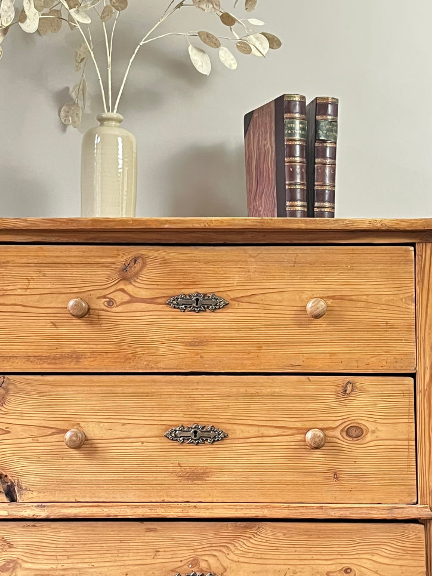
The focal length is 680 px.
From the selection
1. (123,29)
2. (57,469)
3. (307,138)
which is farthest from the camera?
(123,29)

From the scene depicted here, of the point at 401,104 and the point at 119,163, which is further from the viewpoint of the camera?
the point at 401,104

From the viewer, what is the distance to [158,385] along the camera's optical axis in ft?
3.96

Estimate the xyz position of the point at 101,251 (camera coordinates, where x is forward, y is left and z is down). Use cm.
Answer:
(122, 21, -7)

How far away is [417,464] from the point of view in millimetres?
1219

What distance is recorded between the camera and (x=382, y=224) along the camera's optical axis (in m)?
1.23

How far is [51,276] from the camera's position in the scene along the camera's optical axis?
47.8 inches

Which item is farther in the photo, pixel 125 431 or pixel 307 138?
pixel 307 138

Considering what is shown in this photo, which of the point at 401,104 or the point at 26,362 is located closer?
the point at 26,362

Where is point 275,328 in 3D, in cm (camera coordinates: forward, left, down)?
(122, -11, 7)

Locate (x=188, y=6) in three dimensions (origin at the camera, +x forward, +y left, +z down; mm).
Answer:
(1678, 69, -698)

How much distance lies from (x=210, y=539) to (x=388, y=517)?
0.31 metres

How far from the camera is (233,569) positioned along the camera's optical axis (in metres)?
1.18

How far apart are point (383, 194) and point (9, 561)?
1162 millimetres

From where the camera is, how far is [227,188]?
5.48ft

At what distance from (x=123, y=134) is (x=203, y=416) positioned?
0.63 metres

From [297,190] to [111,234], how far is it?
0.39 m

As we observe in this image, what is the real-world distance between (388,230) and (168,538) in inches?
26.4

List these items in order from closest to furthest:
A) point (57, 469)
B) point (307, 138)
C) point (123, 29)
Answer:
point (57, 469)
point (307, 138)
point (123, 29)

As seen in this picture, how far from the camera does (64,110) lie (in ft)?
5.24

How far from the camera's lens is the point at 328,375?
123 centimetres

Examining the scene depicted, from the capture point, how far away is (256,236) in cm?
124

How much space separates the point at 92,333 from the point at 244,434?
0.32 m
